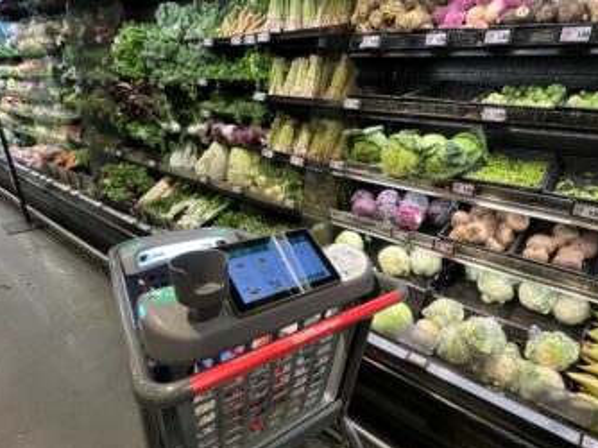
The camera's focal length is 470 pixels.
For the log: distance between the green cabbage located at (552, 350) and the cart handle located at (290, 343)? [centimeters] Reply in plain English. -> Around 94.9 cm.
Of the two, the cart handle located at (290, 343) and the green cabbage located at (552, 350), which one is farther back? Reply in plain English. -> The green cabbage is further away.
